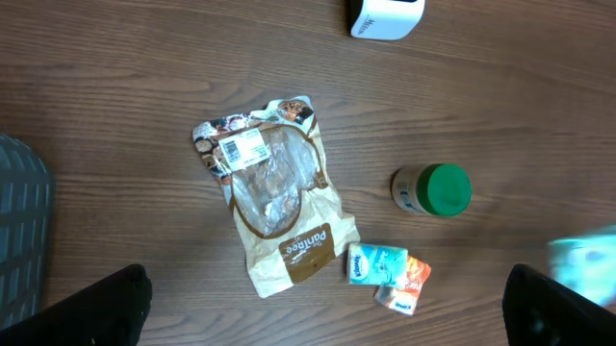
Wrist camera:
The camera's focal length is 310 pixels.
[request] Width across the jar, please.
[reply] 6 cm.
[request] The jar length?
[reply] 10 cm.
